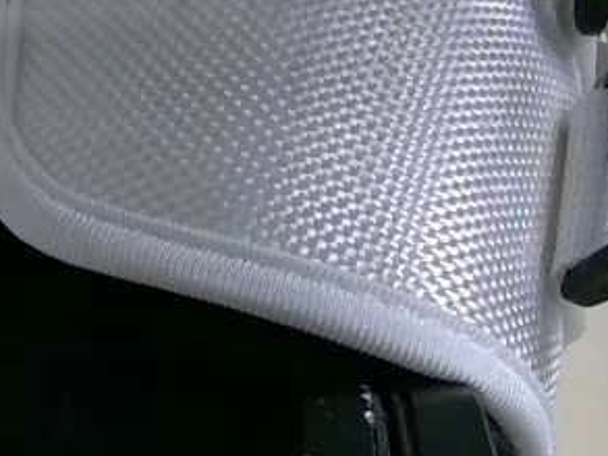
1. Which one is deeper in the image, the spot at pixel (x=544, y=206) or the spot at pixel (x=223, y=278)?
the spot at pixel (x=544, y=206)
2. Report the depth value at the spot at pixel (x=463, y=191). [cm] Round it.
roughly 9cm
3. What is the distance between the camera and the spot at pixel (x=370, y=181) (cm)? Round it.
roughly 8cm
4. Give me the depth of the spot at pixel (x=59, y=432). [cm] Round it.
roughly 9cm
